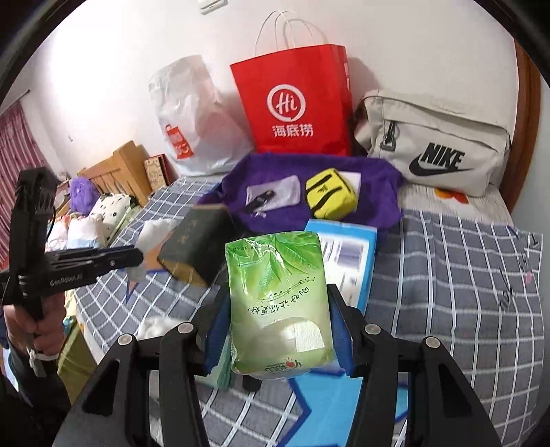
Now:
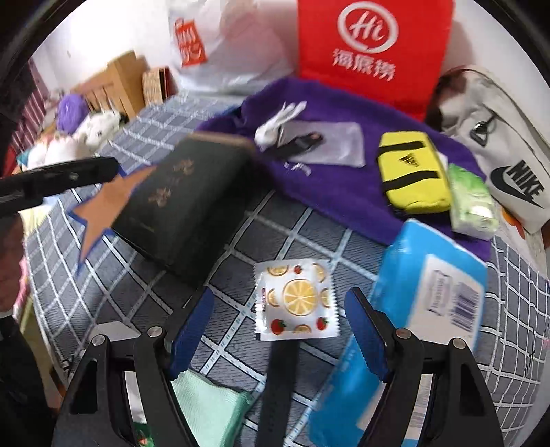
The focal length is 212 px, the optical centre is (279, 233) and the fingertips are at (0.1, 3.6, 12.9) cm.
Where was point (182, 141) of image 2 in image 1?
[188, 212]
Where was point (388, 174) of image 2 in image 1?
[312, 203]
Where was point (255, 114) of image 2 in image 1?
[231, 186]
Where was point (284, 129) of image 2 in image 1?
[249, 192]
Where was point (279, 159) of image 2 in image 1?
[247, 212]
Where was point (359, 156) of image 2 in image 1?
[296, 197]
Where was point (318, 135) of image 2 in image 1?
[271, 191]
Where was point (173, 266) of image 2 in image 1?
[193, 281]
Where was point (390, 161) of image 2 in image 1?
[313, 195]
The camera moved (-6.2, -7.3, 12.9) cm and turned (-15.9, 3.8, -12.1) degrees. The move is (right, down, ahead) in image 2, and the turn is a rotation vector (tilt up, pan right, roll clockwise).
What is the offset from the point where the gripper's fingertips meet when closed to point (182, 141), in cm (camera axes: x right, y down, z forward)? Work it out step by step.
Match in image 1: (188, 212)
Lens distortion: too large to triangulate
Depth ≈ 17.2 cm
Right of the camera ≈ -9.2 cm
Down from the camera ≈ -8.8 cm
Offset = (right, down, depth) - fingertips = (-9.2, -8.8, 17.2) - (0.1, 3.6, 12.9) = (-9.3, -12.4, 4.3) cm
Between the fingers? no
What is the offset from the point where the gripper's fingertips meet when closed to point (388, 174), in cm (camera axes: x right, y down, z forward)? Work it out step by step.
Match in image 1: (312, 203)
Lens distortion: too large to triangulate
Depth ≈ 18.8 cm
Right of the camera ≈ 11.0 cm
Down from the camera ≈ -6.0 cm
Offset = (right, down, depth) - fingertips = (11.0, -6.0, 18.8) - (0.1, 3.6, 12.9) = (10.9, -9.6, 5.9) cm
Between the fingers? no
